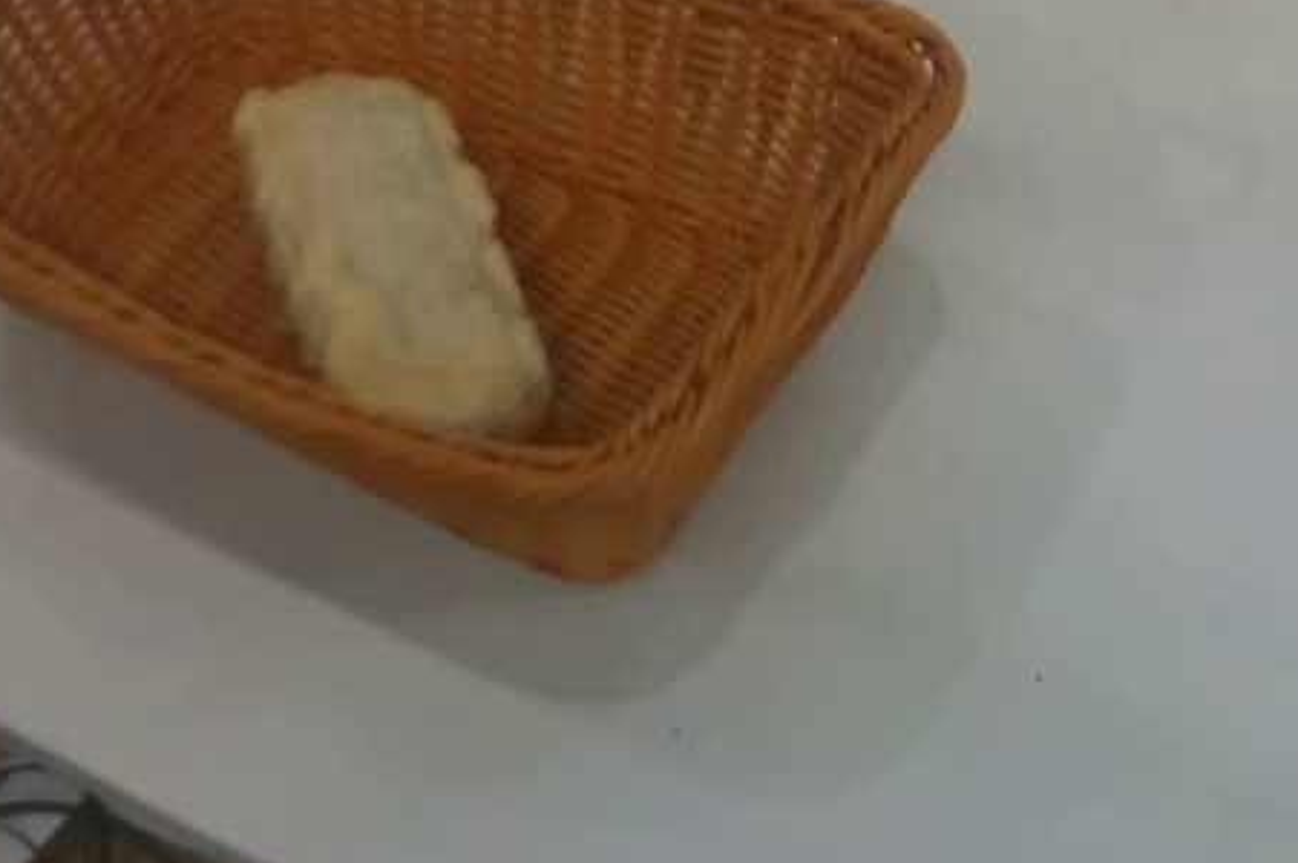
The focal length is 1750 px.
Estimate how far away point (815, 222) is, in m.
0.45
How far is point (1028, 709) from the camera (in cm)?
48.2
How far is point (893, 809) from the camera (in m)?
0.46
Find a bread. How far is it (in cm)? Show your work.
Location: (392, 251)
Endpoints: (283, 298), (495, 226)
Size in the image = √((495 − 283)² + (298 − 226)²) = 224 px
Real size ≈ 6.3 cm
Distance = focal length × real size / size in the image = 1750 × 6.3 / 224 = 49.2 cm
